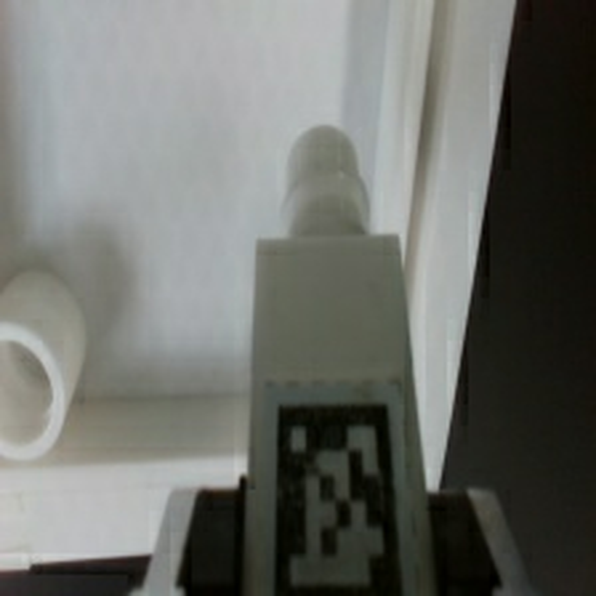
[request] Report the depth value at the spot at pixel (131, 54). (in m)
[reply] 0.147 m.
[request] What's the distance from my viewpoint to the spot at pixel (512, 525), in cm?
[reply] 23.9 cm.
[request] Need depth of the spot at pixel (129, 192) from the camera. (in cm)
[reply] 15.9 cm.
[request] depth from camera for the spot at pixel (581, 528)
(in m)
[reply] 0.248 m.
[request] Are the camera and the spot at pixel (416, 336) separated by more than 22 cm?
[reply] Nope.
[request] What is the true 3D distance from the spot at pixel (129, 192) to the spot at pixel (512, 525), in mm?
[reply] 222 mm.
